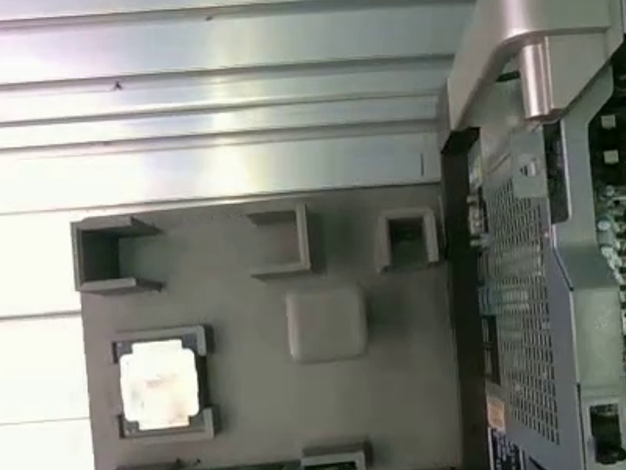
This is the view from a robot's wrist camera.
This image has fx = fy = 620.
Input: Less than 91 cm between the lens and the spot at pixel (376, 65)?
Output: yes
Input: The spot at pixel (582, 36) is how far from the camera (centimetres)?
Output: Depth: 21.5 cm.
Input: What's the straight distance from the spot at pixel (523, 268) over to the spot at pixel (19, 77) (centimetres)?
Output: Just about 32.6 cm.
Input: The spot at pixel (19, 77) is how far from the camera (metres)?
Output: It's about 0.405 m away.
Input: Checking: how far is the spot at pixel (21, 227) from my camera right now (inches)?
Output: About 15.5 in.
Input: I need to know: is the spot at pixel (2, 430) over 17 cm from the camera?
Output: yes
